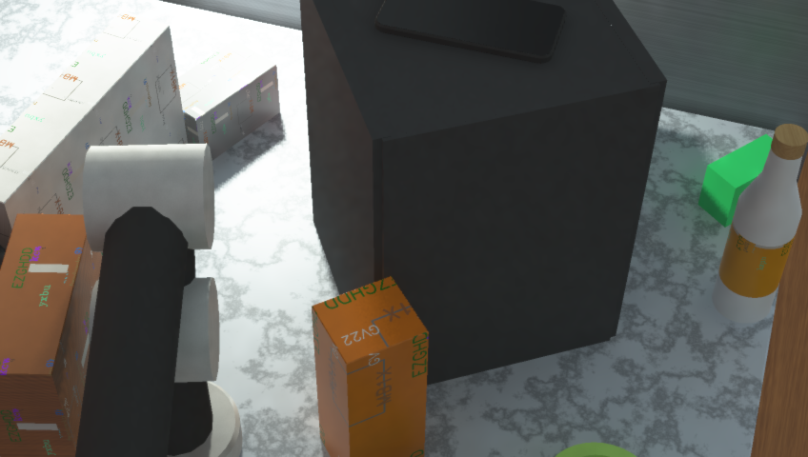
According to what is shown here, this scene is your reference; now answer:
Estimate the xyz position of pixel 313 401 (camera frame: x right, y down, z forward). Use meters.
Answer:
(-0.086, 0.165, 1.257)

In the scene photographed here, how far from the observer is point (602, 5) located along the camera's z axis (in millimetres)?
1139

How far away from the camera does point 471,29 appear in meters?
1.10

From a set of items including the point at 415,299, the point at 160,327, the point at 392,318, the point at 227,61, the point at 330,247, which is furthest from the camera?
the point at 227,61

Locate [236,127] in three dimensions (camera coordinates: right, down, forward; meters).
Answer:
(-0.189, -0.115, 1.486)

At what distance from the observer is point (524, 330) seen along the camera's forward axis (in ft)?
4.12

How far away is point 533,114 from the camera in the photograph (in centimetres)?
104.8

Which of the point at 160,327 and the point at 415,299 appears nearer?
the point at 160,327

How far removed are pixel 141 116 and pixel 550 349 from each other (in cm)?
47.7

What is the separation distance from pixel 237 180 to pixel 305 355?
260 millimetres

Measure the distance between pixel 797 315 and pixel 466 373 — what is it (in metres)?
1.34

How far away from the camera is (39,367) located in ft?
3.34

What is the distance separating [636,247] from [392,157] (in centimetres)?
45.1

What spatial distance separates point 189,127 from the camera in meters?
1.44

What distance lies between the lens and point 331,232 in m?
1.32

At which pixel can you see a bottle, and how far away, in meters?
(762,232), 1.232 meters

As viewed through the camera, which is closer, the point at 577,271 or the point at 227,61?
the point at 577,271

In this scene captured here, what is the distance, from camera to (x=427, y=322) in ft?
3.94
